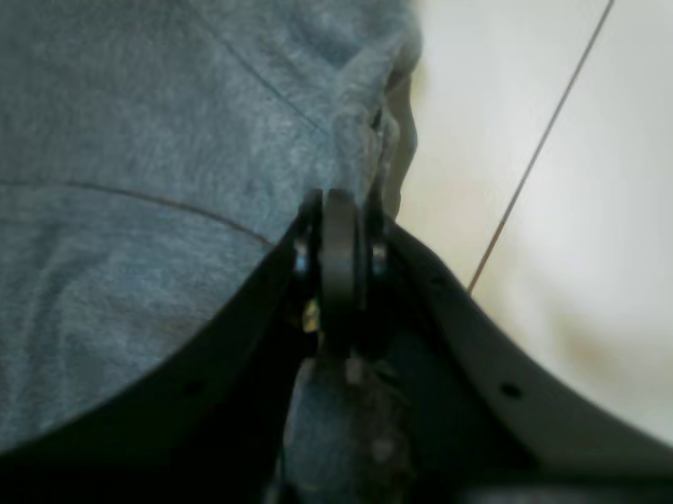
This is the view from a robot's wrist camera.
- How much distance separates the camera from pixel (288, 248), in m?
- Roughly 0.094 m.
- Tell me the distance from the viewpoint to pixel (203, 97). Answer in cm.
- Roughly 17.6 cm.
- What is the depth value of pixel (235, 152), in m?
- Roughly 0.163 m.
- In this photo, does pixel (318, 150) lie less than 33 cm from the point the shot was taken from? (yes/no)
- Yes.
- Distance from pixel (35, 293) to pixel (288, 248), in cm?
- Roughly 17.2 cm.
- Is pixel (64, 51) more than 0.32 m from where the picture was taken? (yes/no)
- No.
